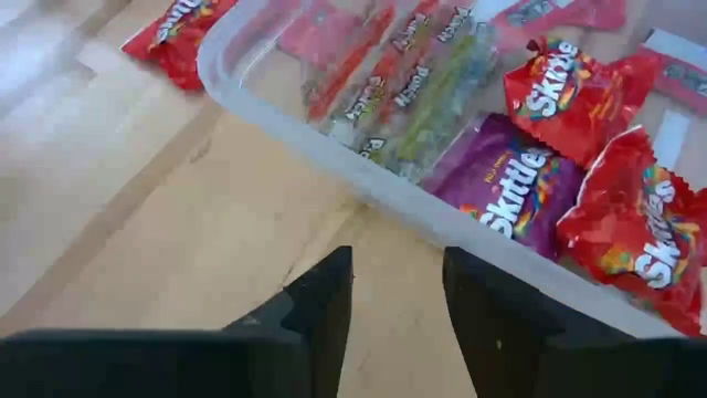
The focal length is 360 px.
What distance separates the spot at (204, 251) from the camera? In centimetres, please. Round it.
Approximately 17 centimetres.
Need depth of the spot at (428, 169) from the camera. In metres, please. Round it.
Roughly 0.16 metres.
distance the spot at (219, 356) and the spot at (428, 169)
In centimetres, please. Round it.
About 14 centimetres.
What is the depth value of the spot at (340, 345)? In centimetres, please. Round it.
Around 9 centimetres.
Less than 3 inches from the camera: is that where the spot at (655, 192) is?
no
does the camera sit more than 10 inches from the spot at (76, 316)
no
